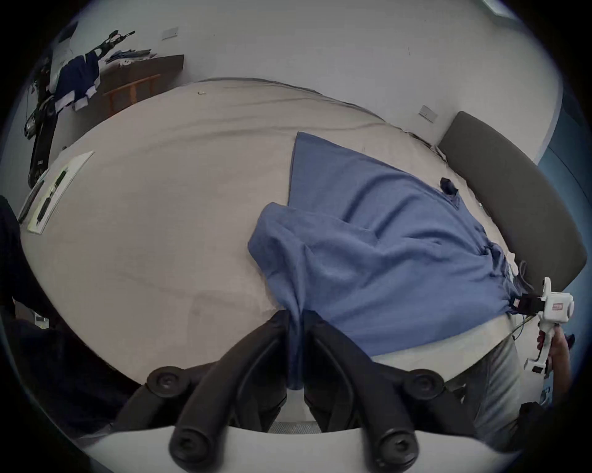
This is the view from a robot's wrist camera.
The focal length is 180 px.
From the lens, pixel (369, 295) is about 14.3 cm away.
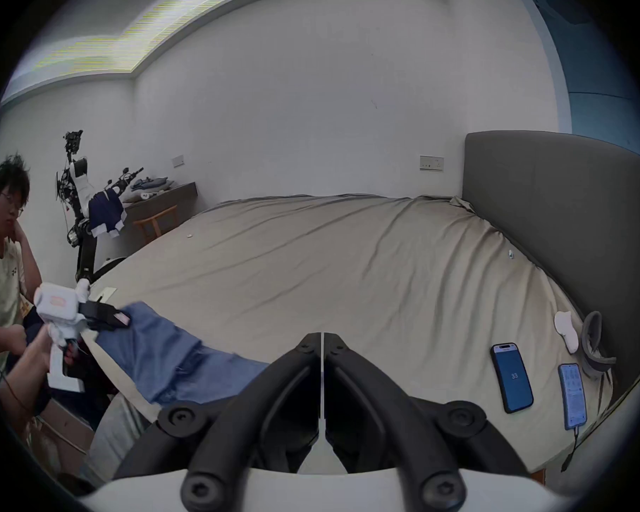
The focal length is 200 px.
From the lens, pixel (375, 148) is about 119.6 cm away.
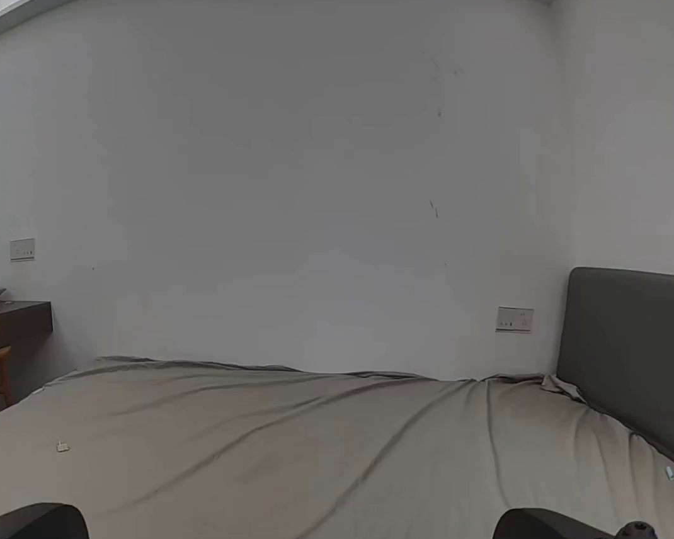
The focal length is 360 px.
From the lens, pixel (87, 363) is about 116.8 cm away.
